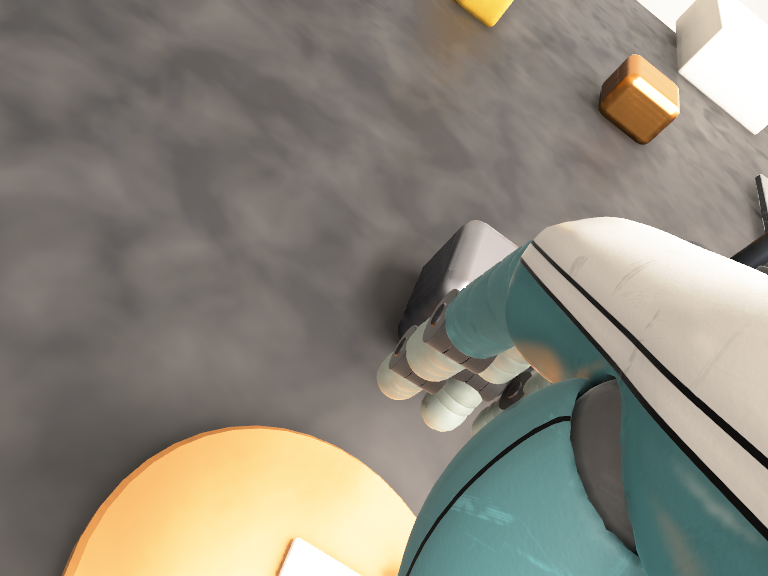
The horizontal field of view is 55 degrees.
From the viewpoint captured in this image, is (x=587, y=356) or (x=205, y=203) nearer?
(x=587, y=356)

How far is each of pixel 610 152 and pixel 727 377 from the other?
504 mm

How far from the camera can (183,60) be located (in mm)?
340

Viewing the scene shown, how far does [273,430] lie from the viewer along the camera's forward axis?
0.787ft

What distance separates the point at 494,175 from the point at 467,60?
0.379 feet

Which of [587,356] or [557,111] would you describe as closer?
[587,356]

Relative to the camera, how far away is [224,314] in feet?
0.88

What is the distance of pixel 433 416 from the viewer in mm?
217

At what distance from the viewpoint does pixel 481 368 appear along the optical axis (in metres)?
0.18

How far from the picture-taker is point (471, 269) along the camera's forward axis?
28.7 cm

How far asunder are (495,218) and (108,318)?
229mm

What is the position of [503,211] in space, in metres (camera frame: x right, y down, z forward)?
(0.068, -0.043, 0.414)

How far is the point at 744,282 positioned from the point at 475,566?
47 millimetres

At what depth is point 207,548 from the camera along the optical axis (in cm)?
20.6

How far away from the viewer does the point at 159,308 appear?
0.26 meters

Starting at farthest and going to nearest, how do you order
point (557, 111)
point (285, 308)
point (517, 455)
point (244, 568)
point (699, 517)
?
point (557, 111)
point (285, 308)
point (244, 568)
point (517, 455)
point (699, 517)

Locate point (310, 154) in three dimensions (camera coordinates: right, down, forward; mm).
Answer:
(-35, -64, 350)

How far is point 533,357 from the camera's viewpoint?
12.0 centimetres

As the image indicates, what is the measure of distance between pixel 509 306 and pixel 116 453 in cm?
14.3

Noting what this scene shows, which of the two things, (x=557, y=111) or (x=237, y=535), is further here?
(x=557, y=111)

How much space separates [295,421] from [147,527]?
0.225 feet

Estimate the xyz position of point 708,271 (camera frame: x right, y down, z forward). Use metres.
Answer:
(0.042, -0.002, 0.094)

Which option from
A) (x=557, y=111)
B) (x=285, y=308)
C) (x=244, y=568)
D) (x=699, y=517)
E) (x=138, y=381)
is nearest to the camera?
(x=699, y=517)
